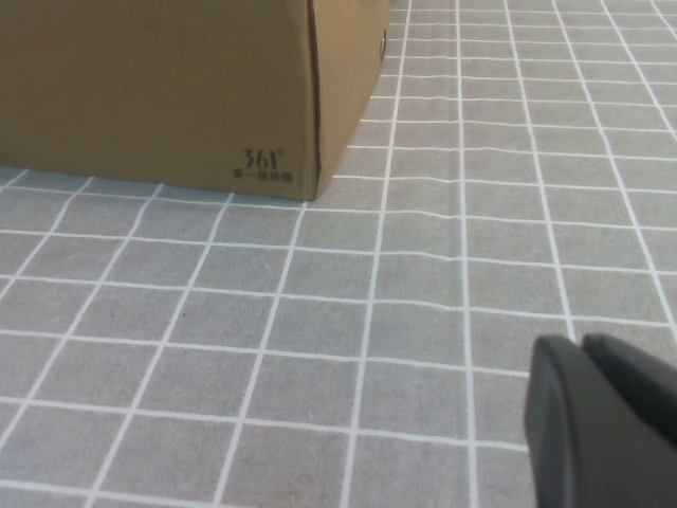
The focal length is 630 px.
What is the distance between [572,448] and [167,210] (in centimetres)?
33.9

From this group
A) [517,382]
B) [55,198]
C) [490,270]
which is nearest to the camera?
[517,382]

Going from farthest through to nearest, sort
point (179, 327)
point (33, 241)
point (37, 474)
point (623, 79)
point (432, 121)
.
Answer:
point (623, 79) → point (432, 121) → point (33, 241) → point (179, 327) → point (37, 474)

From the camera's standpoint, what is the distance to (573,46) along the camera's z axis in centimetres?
57.4

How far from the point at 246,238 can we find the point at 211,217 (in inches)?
1.25

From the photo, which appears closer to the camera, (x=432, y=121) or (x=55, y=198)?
(x=55, y=198)

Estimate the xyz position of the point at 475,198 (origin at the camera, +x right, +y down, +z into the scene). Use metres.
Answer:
(0.090, -0.038, 0.392)

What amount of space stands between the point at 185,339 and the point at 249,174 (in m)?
0.122

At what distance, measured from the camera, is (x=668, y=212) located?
37.9cm

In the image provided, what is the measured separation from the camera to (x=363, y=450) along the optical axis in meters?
0.258

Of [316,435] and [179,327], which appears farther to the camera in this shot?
[179,327]

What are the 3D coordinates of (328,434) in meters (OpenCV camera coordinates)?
(0.000, 0.072, 0.263)

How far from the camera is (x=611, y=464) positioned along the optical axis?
0.258 feet

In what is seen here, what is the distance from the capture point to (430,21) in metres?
0.627

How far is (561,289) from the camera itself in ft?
1.076

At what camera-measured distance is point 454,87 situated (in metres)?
0.513

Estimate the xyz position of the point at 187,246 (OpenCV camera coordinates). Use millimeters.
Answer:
(-81, -8, 363)

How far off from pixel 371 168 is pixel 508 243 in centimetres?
11.0

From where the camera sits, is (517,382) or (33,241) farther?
(33,241)

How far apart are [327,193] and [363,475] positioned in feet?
0.649

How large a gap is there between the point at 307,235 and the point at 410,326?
91mm

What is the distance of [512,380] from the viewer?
0.930ft

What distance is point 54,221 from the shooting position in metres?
0.384
